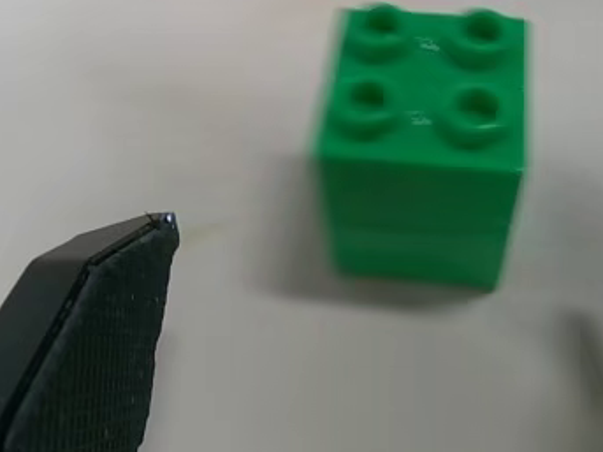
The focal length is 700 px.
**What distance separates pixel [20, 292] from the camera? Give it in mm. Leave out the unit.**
73

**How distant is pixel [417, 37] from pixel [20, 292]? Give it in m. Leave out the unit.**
0.073

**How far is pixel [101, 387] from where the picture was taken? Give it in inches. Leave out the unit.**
2.9

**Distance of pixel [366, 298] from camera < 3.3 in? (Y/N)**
N

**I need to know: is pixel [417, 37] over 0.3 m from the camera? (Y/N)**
N

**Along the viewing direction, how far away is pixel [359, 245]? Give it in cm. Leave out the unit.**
11.9

